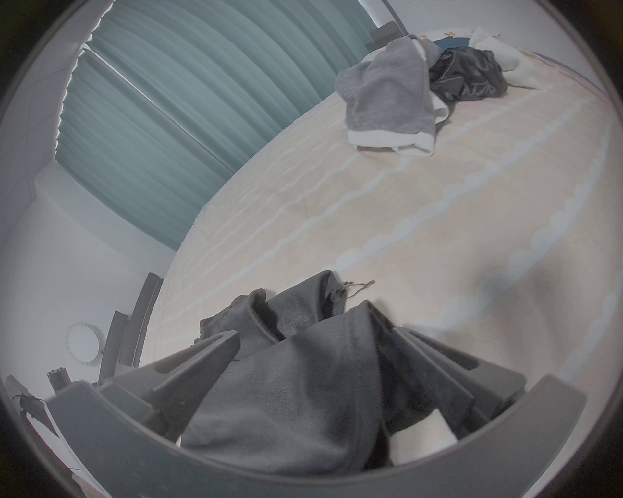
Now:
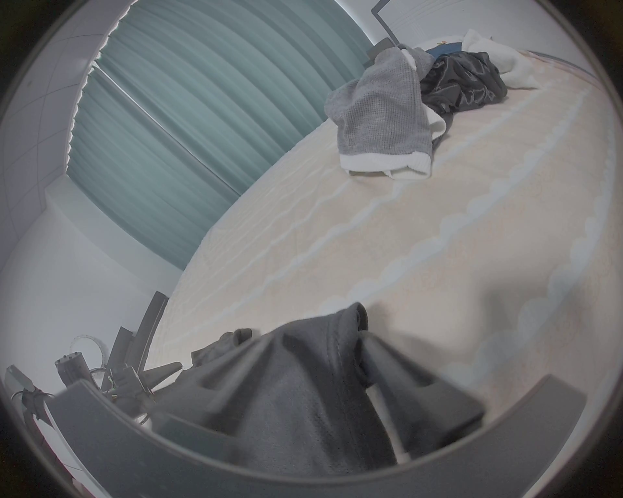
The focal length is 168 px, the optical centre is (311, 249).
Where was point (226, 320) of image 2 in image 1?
[234, 286]
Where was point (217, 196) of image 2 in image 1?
[211, 174]
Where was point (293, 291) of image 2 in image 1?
[309, 250]
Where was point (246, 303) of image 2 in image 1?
[257, 267]
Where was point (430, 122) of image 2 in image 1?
[435, 107]
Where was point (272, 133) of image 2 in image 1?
[269, 110]
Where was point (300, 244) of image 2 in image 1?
[312, 210]
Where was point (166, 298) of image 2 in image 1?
[160, 278]
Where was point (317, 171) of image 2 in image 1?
[322, 146]
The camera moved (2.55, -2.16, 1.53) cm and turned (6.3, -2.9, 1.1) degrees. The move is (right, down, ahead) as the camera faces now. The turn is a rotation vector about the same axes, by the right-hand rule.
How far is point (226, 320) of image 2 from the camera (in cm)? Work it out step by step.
In image 1: (234, 286)
Lens distortion: too large to triangulate
Estimated depth ≈ 23.4 cm
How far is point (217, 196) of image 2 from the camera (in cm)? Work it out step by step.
In image 1: (211, 174)
Lens distortion: too large to triangulate
Estimated depth ≈ 150.7 cm
